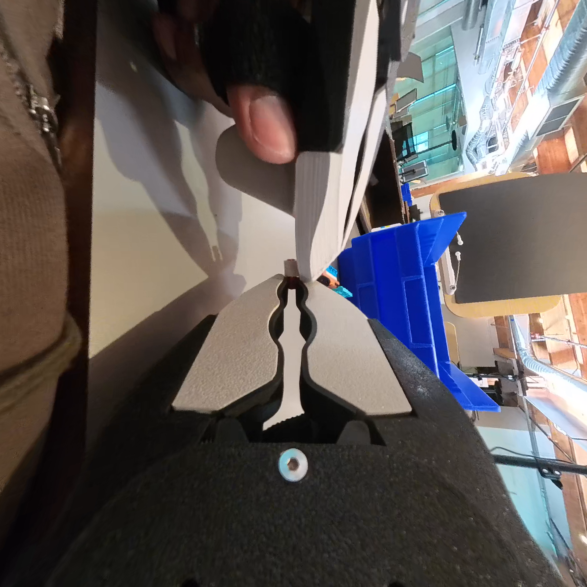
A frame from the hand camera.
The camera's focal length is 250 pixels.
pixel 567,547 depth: 184.8 inches.
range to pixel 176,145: 5.0 inches.
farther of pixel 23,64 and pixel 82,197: Pixel 82,197.
